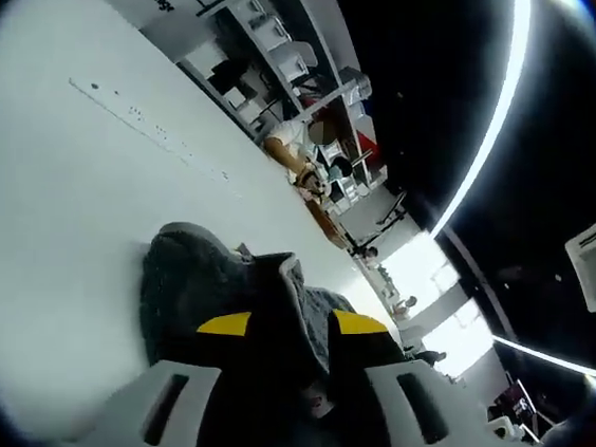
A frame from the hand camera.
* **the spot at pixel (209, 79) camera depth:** 1.9 m
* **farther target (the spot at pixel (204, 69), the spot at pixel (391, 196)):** The spot at pixel (391, 196)
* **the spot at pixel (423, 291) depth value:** 5.1 m
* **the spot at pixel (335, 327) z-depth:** 0.1 m
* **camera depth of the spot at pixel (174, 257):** 0.1 m
